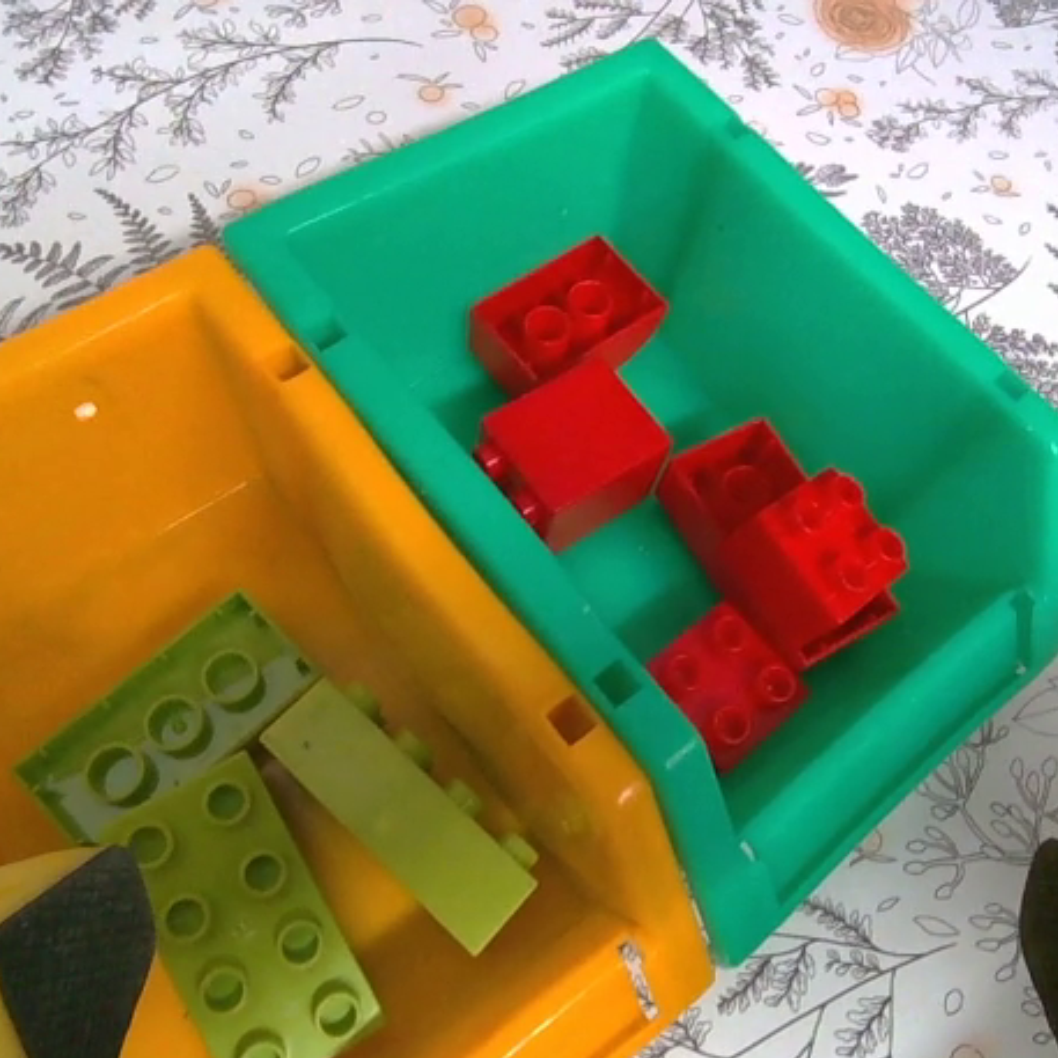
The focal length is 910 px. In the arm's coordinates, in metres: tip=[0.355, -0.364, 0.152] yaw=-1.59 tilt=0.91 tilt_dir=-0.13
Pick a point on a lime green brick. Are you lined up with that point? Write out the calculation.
Lime green brick: at (468, 878)
Going straight down, the gripper lands at: (511, 938)
Error right in the image ≈ -0.009 m
Error up in the image ≈ 0.011 m
Image right, in the arm's axes = (cos(yaw), sin(yaw)) = (cos(-1.59), sin(-1.59)) = (-0.019, -1.000)
Image up, in the arm's axes = (-sin(yaw), cos(yaw)) = (1.000, -0.019)
Move = error right × image right + error up × image up = -0.009 × (-0.019, -1.000) + 0.011 × (1.000, -0.019) = (0.011, 0.009) m
New position = tip + move = (0.355, -0.364) + (0.011, 0.009) = (0.366, -0.355) m
Length of the move = √(0.011² + 0.009²) = 0.014 m
Lined up (within 0.02 m)? 0.014 < 0.02, so yes
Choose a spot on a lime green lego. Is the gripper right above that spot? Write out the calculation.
Lime green lego: at (230, 672)
Going straight down, the gripper lands at: (511, 938)
Error right in the image ≈ -0.067 m
Error up in the image ≈ 0.060 m
Image right, in the arm's axes = (cos(yaw), sin(yaw)) = (cos(-1.59), sin(-1.59)) = (-0.019, -1.000)
Image up, in the arm's axes = (-sin(yaw), cos(yaw)) = (1.000, -0.019)
Move = error right × image right + error up × image up = -0.067 × (-0.019, -1.000) + 0.060 × (1.000, -0.019) = (0.061, 0.066) m
New position = tip + move = (0.355, -0.364) + (0.061, 0.066) = (0.416, -0.298) m
Length of the move = √(0.061² + 0.066²) = 0.090 m
Lined up (within 0.02 m)? 0.090 ≥ 0.02, so no
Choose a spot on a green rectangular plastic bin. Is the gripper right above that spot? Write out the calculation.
Green rectangular plastic bin: at (797, 325)
Going straight down, the gripper lands at: (511, 938)
Error right in the image ≈ 0.067 m
Error up in the image ≈ 0.141 m
Image right, in the arm's axes = (cos(yaw), sin(yaw)) = (cos(-1.59), sin(-1.59)) = (-0.019, -1.000)
Image up, in the arm's axes = (-sin(yaw), cos(yaw)) = (1.000, -0.019)
Move = error right × image right + error up × image up = 0.067 × (-0.019, -1.000) + 0.141 × (1.000, -0.019) = (0.140, -0.070) m
New position = tip + move = (0.355, -0.364) + (0.140, -0.070) = (0.495, -0.434) m
Length of the move = √(0.140² + (-0.070)²) = 0.157 m
Lined up (within 0.02 m)? 0.157 ≥ 0.02, so no
